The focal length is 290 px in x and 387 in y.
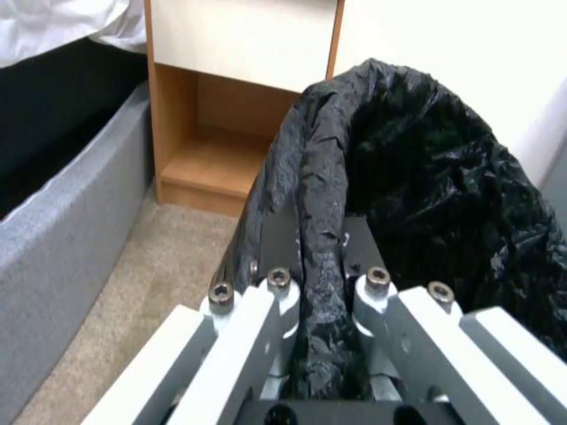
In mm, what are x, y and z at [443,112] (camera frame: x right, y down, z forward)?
(104, -48, 187)

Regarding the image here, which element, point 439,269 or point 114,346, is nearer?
point 439,269

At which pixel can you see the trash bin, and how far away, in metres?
(449, 177), 0.208 metres

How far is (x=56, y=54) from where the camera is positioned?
44.3 cm

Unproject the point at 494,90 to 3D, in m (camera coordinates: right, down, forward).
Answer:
(0.658, -0.282, 0.891)

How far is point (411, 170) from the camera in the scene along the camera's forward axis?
20.6 centimetres

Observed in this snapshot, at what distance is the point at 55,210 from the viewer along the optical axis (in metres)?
0.410

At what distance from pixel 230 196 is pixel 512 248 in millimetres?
614

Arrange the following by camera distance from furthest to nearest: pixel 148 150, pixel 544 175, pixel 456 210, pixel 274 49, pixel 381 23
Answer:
pixel 544 175, pixel 381 23, pixel 148 150, pixel 274 49, pixel 456 210

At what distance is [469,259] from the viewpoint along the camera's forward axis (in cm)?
22.0

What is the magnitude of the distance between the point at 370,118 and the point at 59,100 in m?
0.508

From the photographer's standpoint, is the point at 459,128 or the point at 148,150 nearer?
the point at 459,128

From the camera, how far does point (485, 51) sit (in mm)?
849

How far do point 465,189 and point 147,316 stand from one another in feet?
1.705

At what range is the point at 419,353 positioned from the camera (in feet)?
0.242

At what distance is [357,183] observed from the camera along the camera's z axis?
0.201m

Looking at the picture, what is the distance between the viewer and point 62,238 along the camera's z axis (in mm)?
422

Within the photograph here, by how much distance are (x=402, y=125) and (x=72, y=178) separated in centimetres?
50.0
